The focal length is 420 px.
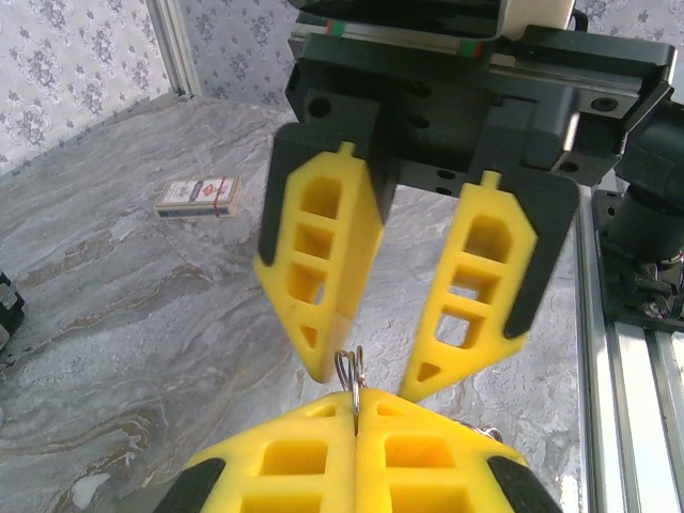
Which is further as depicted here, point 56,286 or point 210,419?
point 56,286

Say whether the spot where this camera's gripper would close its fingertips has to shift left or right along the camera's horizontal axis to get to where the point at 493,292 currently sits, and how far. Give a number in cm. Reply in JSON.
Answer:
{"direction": "right", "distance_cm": 3.5}

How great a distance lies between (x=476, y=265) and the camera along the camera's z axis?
10.1cm

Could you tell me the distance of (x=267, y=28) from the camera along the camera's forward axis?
0.722 m

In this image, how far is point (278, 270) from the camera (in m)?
0.115

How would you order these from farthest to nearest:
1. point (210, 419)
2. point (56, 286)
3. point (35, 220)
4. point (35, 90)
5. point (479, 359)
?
1. point (35, 90)
2. point (35, 220)
3. point (56, 286)
4. point (210, 419)
5. point (479, 359)

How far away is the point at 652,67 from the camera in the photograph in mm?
98

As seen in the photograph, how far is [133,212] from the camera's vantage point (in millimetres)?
491

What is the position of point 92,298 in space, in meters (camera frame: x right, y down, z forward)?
(-0.237, 0.039, 0.387)

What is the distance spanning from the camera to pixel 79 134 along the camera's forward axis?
0.660 meters

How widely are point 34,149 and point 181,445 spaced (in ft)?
1.822

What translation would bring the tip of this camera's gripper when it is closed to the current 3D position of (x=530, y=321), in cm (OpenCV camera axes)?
(4.3, -2.0, 0.8)

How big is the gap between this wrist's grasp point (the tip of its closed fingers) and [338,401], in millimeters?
11

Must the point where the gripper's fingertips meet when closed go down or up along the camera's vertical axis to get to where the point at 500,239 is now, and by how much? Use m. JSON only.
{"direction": "up", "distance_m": 0.039}

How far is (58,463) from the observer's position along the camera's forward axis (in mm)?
275

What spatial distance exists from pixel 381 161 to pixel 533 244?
5.0 centimetres

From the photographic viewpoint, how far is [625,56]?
0.321 ft

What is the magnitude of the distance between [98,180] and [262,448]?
589 mm

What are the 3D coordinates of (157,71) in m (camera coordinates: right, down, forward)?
(-0.362, -0.356, 0.794)

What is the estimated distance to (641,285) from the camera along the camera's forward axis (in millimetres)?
363

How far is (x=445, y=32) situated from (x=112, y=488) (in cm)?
30.9

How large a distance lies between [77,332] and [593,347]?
429 mm

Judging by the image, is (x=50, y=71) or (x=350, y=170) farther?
(x=50, y=71)

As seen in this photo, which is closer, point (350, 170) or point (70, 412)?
point (350, 170)

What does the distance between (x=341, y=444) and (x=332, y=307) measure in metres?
0.047

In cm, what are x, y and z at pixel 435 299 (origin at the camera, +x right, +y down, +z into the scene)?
(2.2, 1.1, 10.4)

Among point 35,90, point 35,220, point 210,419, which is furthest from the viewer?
point 35,90
